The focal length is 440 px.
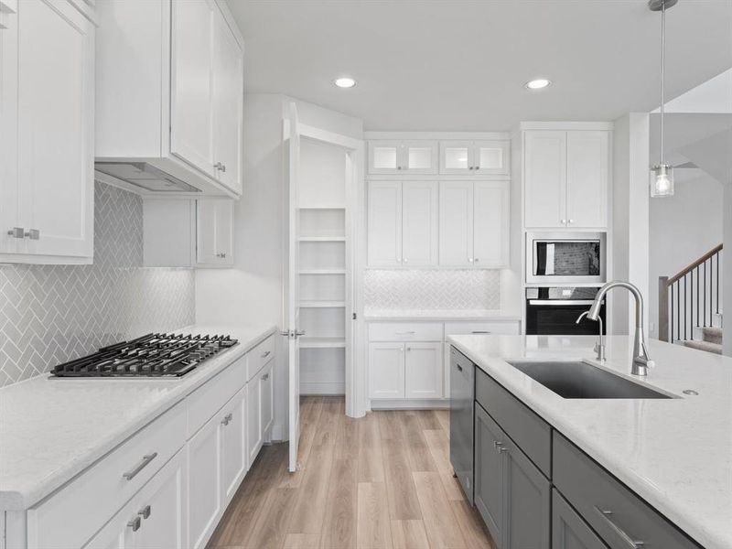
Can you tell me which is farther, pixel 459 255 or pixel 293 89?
pixel 459 255

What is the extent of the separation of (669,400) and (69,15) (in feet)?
7.60

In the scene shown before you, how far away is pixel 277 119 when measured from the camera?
11.1ft

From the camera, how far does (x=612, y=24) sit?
2.47m

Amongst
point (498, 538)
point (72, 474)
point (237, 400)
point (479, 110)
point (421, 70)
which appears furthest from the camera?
point (479, 110)

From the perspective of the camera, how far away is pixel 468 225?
4.40 meters

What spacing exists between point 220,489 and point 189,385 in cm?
73

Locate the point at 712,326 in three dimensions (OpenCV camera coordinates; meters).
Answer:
(4.67, 0.70, 5.98)

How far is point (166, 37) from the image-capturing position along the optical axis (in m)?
1.69

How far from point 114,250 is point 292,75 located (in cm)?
169

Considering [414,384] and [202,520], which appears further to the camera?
[414,384]

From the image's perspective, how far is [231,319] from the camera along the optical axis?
10.9 feet

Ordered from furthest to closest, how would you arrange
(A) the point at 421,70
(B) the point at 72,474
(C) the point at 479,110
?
(C) the point at 479,110 > (A) the point at 421,70 > (B) the point at 72,474

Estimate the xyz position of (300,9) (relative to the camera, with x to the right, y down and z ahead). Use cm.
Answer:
(-34, -139, 233)

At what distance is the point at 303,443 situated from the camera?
3.38m

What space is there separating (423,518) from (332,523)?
0.48 m

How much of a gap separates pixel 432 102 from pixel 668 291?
186 inches

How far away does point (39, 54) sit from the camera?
134cm

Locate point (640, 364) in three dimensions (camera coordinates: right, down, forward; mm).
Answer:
(1067, 351, 1727)

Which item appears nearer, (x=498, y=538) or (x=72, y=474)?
(x=72, y=474)

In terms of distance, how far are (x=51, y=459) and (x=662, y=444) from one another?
141cm

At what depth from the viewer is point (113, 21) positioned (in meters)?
1.66

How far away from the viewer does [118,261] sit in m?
2.35
